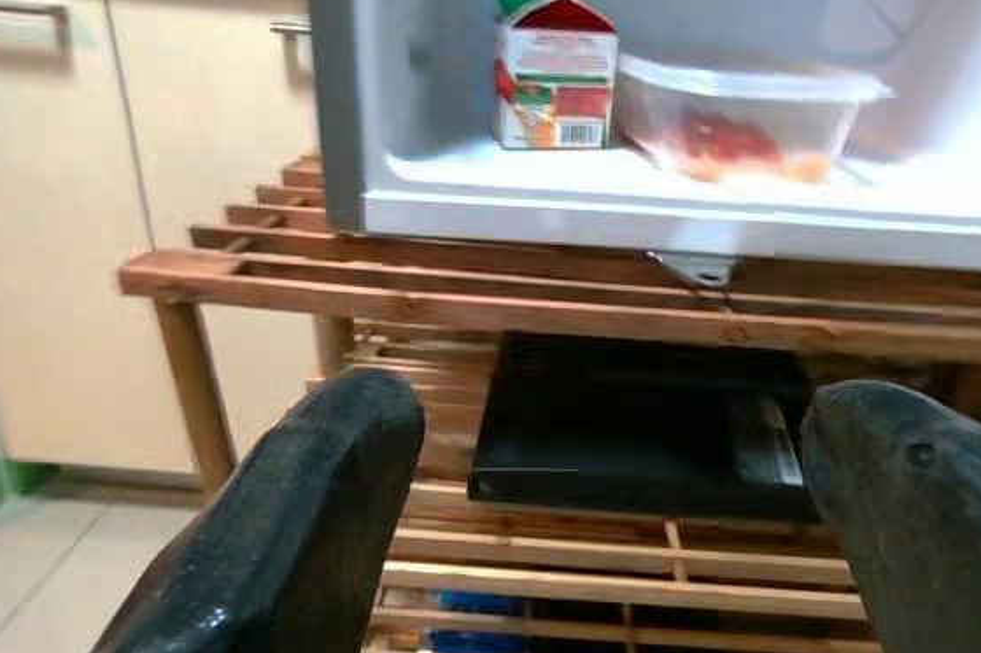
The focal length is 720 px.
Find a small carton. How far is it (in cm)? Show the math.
Location: (557, 79)
Endpoints: (496, 56), (617, 56)
Span in the image = 617 - 496 = 121 px
True span ~ 7.4 cm
Depth = focal length * true span / span in the image = 720 * 7.4 / 121 = 44.0 cm
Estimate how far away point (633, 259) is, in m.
0.406
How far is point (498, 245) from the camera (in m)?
0.408
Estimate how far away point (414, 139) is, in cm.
42.7
